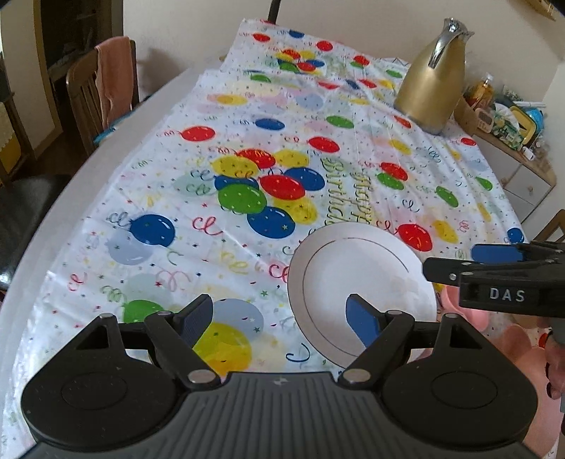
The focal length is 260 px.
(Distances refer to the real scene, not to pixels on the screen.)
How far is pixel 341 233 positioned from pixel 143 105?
40.4cm

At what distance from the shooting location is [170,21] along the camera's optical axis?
68.2 cm

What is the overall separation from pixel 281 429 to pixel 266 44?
0.772m

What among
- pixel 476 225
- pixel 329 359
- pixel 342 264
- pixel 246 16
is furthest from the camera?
pixel 246 16

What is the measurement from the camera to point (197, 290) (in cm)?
21.8

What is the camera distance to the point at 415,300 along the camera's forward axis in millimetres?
246

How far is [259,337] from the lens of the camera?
0.203 m

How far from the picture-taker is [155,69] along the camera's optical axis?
33.55 inches

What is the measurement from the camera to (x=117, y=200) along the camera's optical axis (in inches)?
10.15

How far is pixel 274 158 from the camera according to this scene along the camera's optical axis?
1.128ft

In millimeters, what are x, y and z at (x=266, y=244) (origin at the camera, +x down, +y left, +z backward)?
(9, 13, -259)

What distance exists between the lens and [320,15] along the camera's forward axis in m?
0.649

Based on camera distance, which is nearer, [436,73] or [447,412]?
[447,412]

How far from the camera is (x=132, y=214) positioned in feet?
0.824

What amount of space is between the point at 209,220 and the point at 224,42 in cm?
85.8

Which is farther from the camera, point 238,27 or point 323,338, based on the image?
point 238,27

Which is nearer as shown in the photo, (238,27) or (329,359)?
(329,359)

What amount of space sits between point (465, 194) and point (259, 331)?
0.423 meters

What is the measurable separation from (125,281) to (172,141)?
0.215 meters

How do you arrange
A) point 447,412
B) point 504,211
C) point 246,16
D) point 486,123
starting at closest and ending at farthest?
point 447,412 < point 504,211 < point 486,123 < point 246,16

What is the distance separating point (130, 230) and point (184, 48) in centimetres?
91.9

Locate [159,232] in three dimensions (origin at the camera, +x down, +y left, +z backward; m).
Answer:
(-0.003, 0.120, -0.245)

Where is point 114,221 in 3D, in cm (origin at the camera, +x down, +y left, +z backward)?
(-1.5, 17.5, -24.2)
